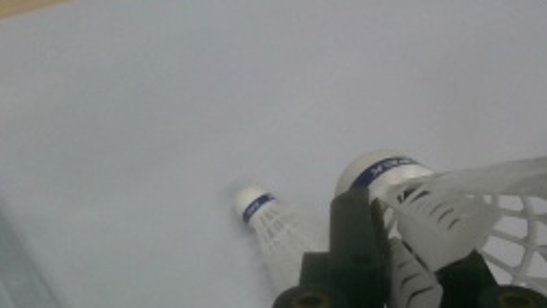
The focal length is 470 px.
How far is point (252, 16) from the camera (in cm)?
38.4
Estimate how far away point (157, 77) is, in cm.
33.6
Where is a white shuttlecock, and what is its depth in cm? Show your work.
Position in the image: (291, 235)
Endpoints: (258, 242), (311, 216)
Span in the image = sqrt((311 - 258)^2 + (242 - 216)^2) = 59 px
Real span ≈ 3.7 cm
Depth = focal length * real span / span in the image = 470 * 3.7 / 59 = 29.5 cm
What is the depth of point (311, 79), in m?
0.38
